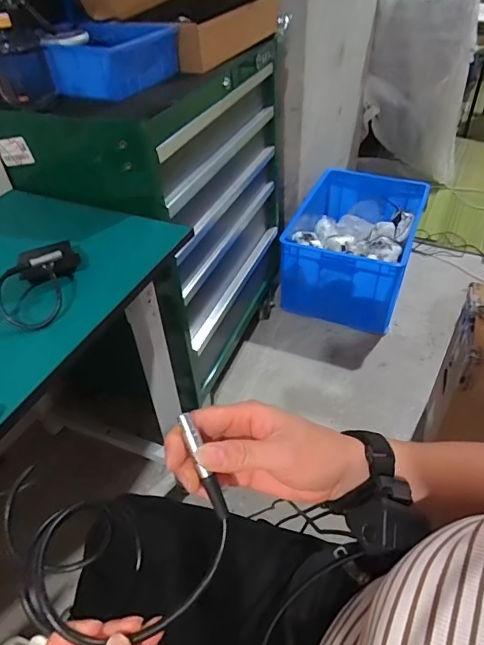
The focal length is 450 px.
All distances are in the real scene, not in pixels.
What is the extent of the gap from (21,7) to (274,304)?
3.833 ft

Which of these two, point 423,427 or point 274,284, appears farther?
point 274,284

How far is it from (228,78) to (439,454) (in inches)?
35.39

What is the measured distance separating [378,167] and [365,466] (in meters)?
2.52

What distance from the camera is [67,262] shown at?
0.62 metres

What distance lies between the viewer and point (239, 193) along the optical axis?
1.30 m

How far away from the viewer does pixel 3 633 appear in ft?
3.15

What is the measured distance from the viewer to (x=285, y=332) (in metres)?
1.65

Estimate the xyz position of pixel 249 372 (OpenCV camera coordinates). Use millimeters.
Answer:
(26, 168, 1511)

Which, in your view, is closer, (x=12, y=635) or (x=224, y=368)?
(x=12, y=635)

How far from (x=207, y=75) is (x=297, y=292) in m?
0.84

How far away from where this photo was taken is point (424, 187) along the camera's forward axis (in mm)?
1796

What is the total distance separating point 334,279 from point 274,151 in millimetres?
457

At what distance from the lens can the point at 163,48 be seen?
87.8 cm

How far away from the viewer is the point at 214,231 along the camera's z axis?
130.7cm

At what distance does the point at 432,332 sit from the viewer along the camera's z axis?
1577 millimetres

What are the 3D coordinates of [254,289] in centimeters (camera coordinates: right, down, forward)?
(4.3, -11.5, 156.7)

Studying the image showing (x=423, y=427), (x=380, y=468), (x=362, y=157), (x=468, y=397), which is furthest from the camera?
(x=362, y=157)

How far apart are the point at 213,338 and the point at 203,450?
46.73 inches

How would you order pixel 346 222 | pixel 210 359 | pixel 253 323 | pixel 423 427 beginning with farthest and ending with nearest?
pixel 346 222
pixel 253 323
pixel 210 359
pixel 423 427

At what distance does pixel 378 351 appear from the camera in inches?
59.55

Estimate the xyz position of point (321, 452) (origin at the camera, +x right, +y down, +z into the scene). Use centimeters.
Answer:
(5.5, 9.0, 30.8)

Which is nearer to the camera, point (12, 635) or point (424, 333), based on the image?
point (12, 635)
